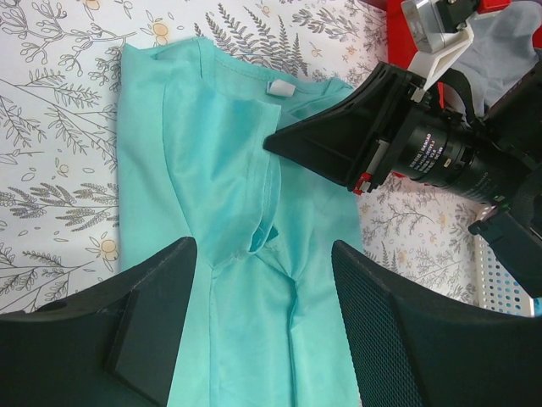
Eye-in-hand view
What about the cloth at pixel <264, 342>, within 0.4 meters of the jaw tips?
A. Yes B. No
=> A
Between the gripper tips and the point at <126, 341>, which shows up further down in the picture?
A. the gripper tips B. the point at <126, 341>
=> B
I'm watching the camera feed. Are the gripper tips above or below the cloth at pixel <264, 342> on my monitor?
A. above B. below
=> A
